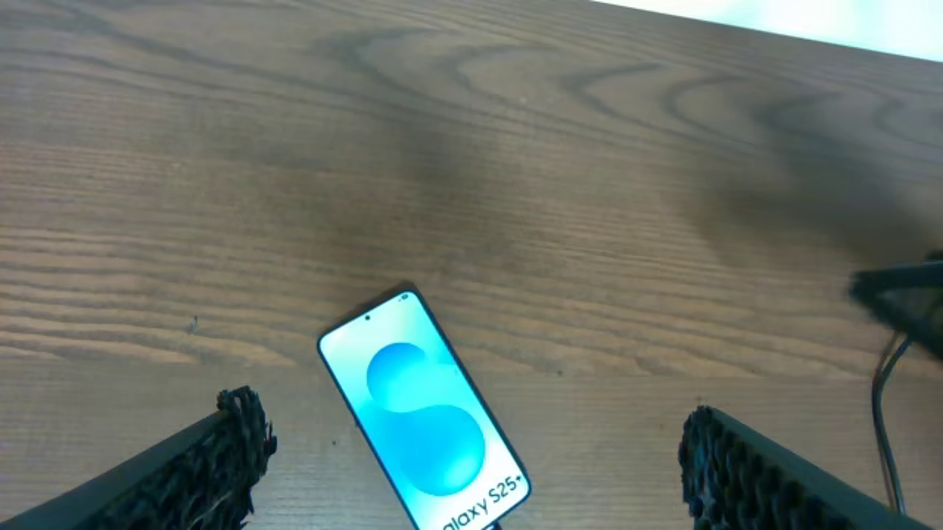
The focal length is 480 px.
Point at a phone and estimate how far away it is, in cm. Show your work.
Location: (444, 451)
Edge pixels: (372, 445), (475, 388)
Apparent span = √((475 − 372)² + (445 − 388)²) = 118 px
True span ≈ 7.4 cm
Distance = focal length × true span ÷ apparent span = 480 × 7.4 ÷ 118 = 30.1 cm
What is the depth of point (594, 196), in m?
0.396
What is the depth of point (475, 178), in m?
0.380
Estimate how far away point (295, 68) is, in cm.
38.0
